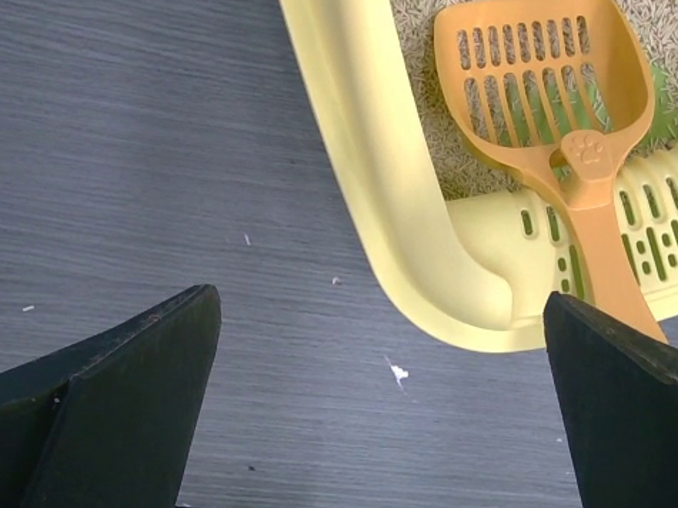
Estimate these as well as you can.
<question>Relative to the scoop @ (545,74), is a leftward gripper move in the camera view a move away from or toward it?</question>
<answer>away from</answer>
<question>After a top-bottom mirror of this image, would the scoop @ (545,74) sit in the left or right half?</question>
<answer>right</answer>
